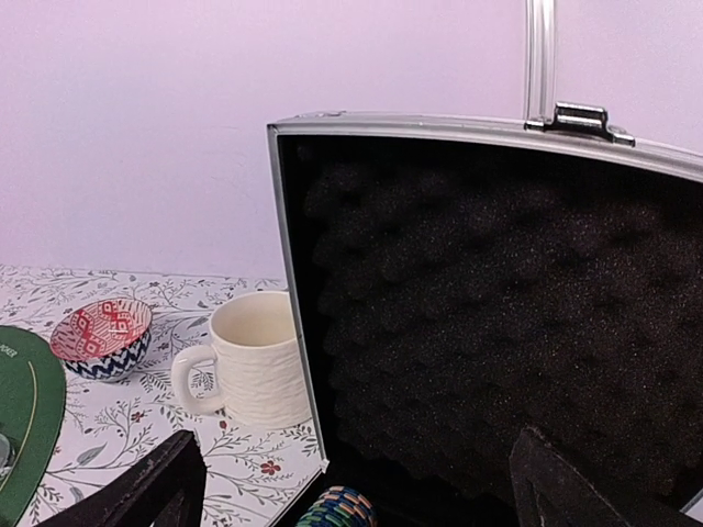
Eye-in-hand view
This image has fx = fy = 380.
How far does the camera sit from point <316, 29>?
413 mm
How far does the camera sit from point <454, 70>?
422 mm
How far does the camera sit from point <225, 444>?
266 mm
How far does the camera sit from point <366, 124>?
111 mm
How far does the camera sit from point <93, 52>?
428 mm
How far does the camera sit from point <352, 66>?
430 mm
